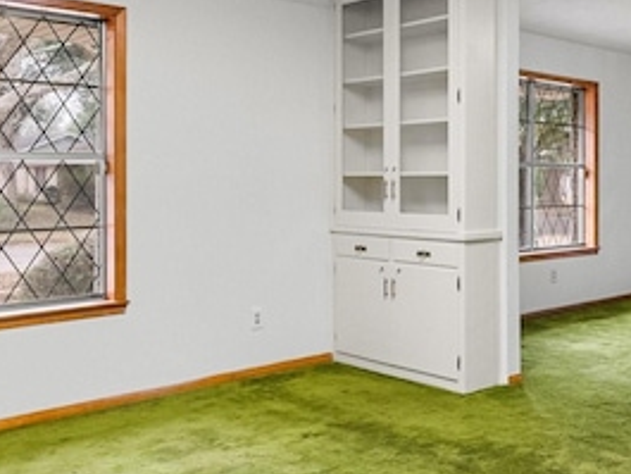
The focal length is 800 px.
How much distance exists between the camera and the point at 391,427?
13.5ft

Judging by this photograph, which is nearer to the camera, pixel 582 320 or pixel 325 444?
pixel 325 444

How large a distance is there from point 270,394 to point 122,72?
203 centimetres

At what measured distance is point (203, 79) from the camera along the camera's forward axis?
16.3 feet

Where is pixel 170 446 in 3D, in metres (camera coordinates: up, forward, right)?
(-0.97, 3.97, -0.66)

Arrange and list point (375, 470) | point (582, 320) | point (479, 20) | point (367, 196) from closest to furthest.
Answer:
point (375, 470), point (479, 20), point (367, 196), point (582, 320)

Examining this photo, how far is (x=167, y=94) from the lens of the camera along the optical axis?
485 centimetres

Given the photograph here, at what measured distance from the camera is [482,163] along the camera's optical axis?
15.4 feet

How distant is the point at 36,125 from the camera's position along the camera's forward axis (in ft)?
15.0

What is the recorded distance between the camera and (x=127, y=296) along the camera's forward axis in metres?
4.74

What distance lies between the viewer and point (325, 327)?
5612 mm

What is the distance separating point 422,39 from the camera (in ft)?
16.5

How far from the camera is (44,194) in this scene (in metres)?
4.61

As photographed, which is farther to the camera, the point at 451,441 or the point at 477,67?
the point at 477,67

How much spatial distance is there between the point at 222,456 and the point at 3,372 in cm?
133

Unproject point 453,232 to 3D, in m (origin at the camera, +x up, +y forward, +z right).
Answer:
(0.03, 4.70, 0.83)

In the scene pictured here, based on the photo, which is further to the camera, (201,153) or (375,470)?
(201,153)

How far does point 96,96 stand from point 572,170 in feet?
15.9

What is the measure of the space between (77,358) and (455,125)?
8.10 feet

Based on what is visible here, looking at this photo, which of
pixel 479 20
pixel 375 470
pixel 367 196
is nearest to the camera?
pixel 375 470

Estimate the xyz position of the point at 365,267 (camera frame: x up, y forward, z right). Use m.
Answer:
(-0.20, 5.33, 0.35)

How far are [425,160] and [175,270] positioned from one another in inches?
65.2

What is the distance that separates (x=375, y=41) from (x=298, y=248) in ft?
4.89
